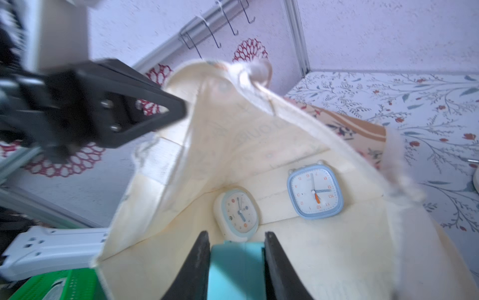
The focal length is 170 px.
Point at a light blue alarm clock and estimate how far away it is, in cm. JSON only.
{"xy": [313, 186], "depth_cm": 29.2}
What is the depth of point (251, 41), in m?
0.62
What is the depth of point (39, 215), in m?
0.48
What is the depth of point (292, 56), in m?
0.73
